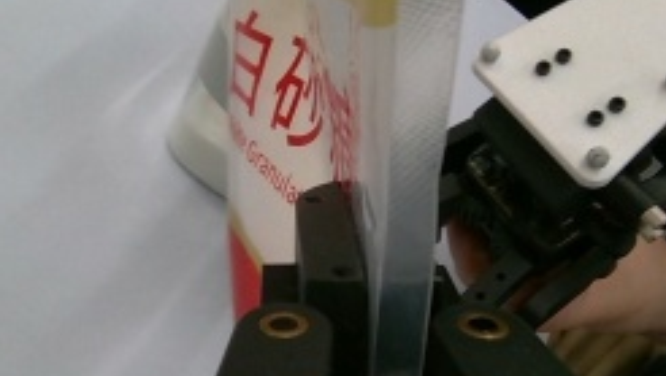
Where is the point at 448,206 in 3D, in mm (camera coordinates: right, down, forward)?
(44, 8, 231)

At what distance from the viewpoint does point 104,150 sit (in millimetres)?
303

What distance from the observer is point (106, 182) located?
0.29 metres

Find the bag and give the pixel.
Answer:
(309,90)

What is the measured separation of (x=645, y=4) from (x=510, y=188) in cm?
7.0

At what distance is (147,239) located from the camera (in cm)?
29.2

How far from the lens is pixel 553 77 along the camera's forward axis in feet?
0.57

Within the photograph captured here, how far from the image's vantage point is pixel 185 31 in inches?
14.30

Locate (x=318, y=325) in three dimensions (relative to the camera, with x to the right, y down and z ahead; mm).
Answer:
(-2, 18, 74)

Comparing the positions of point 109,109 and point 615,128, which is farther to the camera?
point 109,109

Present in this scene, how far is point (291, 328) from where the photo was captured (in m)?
0.08

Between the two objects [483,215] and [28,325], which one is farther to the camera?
[28,325]

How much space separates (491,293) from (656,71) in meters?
0.09

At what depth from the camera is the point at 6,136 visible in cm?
28.2

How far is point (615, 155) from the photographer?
0.16 m

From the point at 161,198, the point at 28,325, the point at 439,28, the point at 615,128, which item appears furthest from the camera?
the point at 161,198

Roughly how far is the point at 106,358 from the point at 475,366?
231mm

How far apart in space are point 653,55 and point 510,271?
0.08 m
